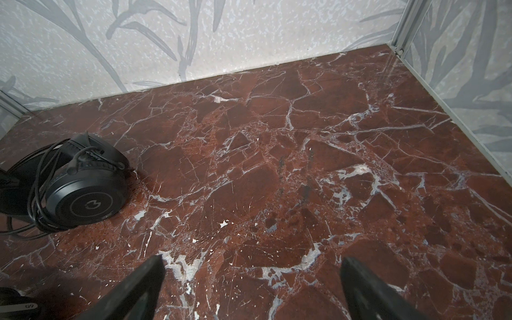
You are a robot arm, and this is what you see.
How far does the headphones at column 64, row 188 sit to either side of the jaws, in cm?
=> 26.3 left
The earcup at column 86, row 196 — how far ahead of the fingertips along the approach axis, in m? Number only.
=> 0.165
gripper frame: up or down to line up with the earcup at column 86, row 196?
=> down
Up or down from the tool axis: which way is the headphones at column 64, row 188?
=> down
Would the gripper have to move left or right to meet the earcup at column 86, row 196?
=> left
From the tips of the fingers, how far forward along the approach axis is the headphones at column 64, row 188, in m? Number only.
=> 0.157
